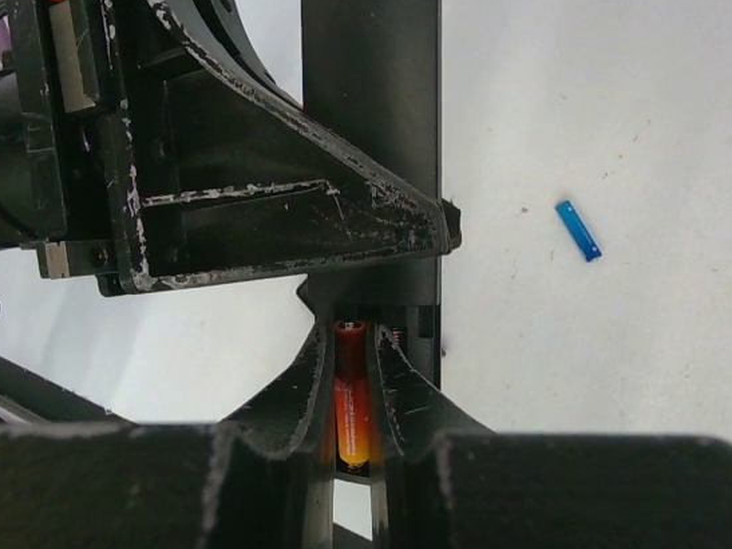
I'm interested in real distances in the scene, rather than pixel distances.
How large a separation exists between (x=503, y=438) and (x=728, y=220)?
36.7 cm

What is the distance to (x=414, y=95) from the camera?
14.0 cm

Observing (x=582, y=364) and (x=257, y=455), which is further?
(x=582, y=364)

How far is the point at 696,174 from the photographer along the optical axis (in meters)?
0.337

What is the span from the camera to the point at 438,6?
138 millimetres

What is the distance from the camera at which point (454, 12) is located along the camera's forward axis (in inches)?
16.17

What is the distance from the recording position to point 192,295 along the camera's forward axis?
436 millimetres

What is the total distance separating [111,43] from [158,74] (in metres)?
0.014

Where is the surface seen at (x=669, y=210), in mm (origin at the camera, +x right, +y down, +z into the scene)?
(196, -41, 338)

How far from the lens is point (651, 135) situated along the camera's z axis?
35.0 centimetres

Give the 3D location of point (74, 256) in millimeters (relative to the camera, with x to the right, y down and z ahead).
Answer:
(-74, -5, 131)

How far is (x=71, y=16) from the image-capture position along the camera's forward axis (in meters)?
0.136

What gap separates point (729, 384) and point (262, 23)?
45.3cm

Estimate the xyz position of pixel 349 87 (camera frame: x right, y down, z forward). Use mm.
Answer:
(-5, -52, 145)

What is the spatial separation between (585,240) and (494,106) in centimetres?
12.1

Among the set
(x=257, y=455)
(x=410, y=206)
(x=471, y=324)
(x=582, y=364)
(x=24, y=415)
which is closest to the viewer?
(x=257, y=455)

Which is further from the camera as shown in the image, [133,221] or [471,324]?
[471,324]

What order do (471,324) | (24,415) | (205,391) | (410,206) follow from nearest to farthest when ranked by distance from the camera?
1. (410,206)
2. (471,324)
3. (205,391)
4. (24,415)

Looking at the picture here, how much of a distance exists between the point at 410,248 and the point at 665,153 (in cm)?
28.9

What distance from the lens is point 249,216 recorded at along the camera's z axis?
14.7 centimetres

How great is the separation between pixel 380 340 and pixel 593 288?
258 millimetres

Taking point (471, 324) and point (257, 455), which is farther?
point (471, 324)

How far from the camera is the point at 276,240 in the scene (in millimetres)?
145
